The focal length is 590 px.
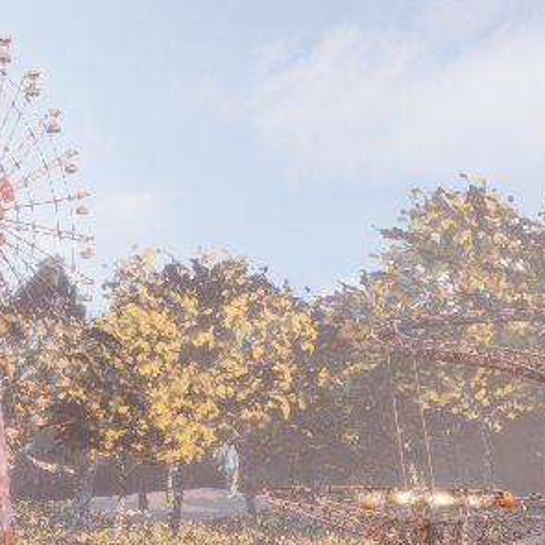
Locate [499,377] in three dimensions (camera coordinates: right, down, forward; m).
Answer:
(23.68, 10.73, 73.25)

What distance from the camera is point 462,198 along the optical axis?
8233 cm

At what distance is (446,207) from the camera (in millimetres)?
81443

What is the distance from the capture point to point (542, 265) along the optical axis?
7007cm

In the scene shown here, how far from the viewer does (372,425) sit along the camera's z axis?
87177 millimetres

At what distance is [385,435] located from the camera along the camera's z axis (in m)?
82.9

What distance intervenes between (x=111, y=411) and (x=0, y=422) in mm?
10580

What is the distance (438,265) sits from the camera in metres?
80.5

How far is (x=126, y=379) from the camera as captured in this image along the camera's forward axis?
53604 millimetres

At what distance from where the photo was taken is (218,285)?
67156 mm

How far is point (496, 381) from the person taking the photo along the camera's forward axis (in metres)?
74.3

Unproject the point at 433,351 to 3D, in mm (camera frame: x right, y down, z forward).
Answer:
(11166, 5403, 48140)

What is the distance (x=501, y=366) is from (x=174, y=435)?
24590 millimetres

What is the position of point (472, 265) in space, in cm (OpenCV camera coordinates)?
(2271, -163, 7732)
